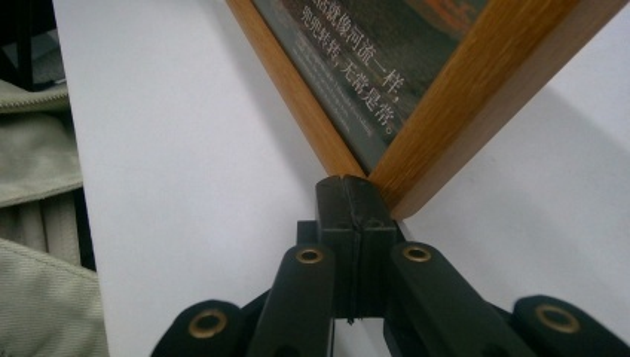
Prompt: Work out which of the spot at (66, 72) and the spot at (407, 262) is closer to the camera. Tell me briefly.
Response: The spot at (407, 262) sits closer.

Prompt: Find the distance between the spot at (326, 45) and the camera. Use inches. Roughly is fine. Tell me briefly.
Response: 4 inches, roughly.

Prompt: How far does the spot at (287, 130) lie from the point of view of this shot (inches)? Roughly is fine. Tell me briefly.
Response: Looks like 6 inches.

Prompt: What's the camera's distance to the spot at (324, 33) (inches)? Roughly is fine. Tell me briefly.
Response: I'd estimate 4 inches.

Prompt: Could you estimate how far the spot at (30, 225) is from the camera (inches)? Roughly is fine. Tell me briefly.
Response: About 6 inches.

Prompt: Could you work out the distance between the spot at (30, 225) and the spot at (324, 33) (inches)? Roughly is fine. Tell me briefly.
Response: Around 6 inches, point to point.

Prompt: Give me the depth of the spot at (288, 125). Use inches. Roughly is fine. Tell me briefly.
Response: Approximately 6 inches.

